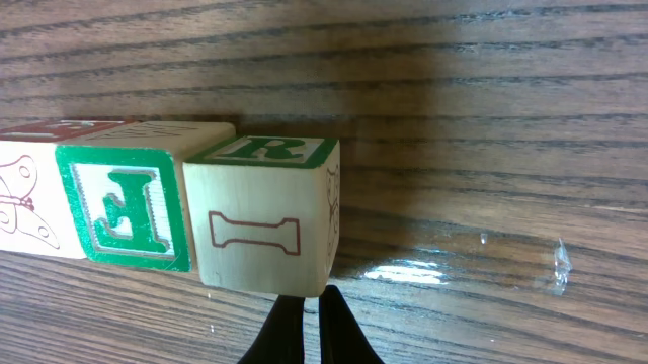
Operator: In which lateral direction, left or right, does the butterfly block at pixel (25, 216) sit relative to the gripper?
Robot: left
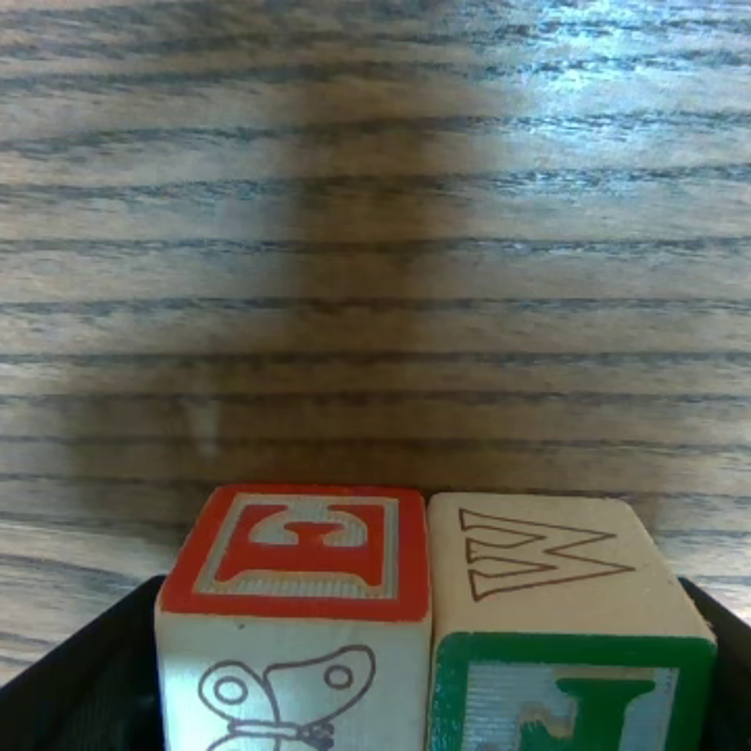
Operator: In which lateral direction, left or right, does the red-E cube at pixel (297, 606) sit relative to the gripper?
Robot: left
